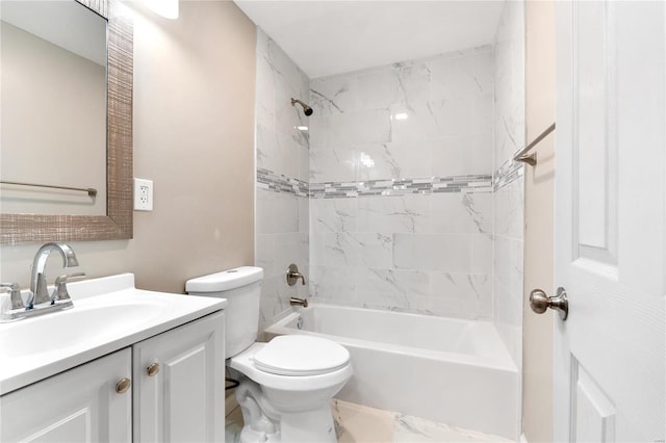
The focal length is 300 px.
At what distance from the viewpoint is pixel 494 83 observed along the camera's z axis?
2086 millimetres

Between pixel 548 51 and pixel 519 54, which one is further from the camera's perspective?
pixel 519 54

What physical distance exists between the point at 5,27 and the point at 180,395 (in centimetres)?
116

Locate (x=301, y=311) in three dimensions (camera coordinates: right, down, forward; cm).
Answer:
(-25, 71, 234)

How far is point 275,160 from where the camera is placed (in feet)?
6.93

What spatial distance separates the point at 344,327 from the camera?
2.45 m

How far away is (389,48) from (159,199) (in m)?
1.85

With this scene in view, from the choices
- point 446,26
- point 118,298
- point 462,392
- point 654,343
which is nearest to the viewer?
point 654,343

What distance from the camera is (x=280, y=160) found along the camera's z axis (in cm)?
218

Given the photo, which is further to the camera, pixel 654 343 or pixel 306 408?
pixel 306 408

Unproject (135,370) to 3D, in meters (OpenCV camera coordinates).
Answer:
(-0.47, 0.36, 0.71)

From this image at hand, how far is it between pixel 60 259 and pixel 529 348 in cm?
184

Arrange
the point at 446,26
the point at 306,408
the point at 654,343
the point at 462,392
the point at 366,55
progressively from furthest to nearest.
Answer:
the point at 366,55
the point at 446,26
the point at 462,392
the point at 306,408
the point at 654,343

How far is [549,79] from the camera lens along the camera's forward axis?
108 centimetres

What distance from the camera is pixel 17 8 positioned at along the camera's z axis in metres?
0.88

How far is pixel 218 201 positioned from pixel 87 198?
2.00 feet

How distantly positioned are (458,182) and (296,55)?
5.10 feet

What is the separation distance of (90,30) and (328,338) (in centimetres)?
182

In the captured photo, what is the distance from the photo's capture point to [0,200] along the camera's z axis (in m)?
0.83

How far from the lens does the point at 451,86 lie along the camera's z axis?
2.21 meters

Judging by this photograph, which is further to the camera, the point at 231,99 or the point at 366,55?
the point at 366,55

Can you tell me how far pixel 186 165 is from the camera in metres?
1.41

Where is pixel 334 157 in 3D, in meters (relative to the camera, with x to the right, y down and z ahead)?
(0.01, -0.55, 2.54)
